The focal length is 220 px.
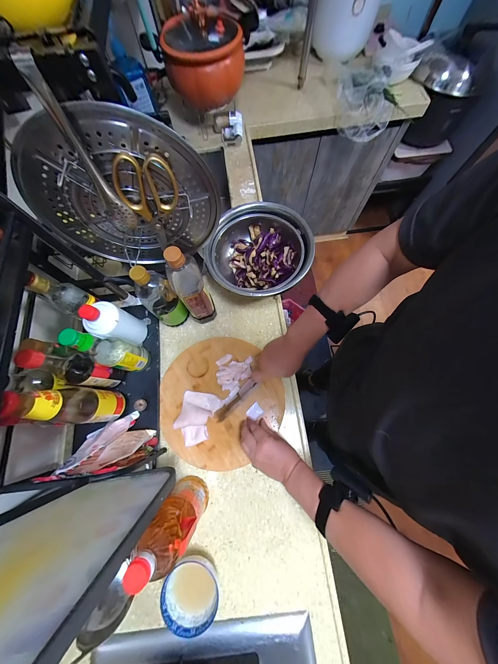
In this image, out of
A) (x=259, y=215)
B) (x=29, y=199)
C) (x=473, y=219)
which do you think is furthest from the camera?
(x=259, y=215)

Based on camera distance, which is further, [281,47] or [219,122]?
[281,47]

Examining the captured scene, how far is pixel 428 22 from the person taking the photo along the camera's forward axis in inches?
47.81

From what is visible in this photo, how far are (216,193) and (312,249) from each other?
0.283 metres

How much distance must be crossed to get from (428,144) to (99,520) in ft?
5.821

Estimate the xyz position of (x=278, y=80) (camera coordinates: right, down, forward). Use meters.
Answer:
(0.136, -1.168, 1.038)

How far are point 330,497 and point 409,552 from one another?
0.404 feet

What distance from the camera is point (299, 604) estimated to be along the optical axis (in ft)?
1.523

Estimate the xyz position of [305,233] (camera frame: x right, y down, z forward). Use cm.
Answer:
(15.5, -27.1, 61.1)

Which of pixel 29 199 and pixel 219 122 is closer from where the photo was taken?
pixel 29 199

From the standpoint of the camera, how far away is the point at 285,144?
3.315 ft

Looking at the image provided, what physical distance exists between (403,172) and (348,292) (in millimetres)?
1396

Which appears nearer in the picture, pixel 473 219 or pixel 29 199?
pixel 473 219

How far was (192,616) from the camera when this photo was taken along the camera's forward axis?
0.438 meters

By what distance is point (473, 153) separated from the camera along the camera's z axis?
110.8 centimetres

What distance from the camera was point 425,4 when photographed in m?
1.117

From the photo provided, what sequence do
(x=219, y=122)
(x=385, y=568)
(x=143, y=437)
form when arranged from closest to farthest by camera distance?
1. (x=385, y=568)
2. (x=143, y=437)
3. (x=219, y=122)

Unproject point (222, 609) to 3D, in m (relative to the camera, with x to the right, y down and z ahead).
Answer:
(-0.056, 0.580, 0.467)

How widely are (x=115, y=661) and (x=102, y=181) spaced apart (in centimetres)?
89.1

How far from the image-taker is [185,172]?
36.8 centimetres

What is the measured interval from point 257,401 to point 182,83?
1.049 meters

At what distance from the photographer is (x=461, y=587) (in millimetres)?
234

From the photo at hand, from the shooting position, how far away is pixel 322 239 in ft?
5.722
